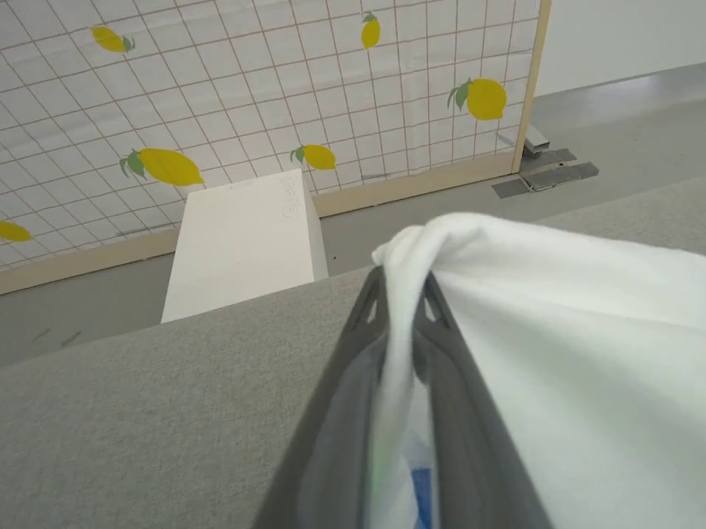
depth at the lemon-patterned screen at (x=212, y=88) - 56 centimetres
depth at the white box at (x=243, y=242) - 60 centimetres
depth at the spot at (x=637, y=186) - 71 centimetres
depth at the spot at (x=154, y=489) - 18 centimetres
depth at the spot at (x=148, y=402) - 21 centimetres
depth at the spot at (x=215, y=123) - 61 centimetres
